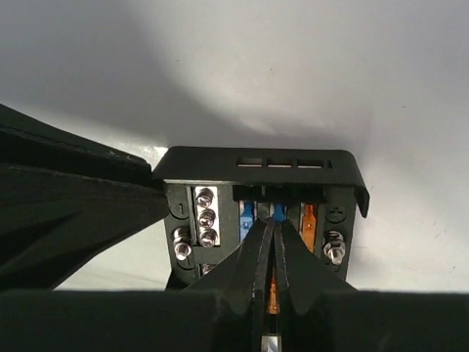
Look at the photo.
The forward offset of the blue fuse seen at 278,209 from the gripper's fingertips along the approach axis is 0.009 metres.
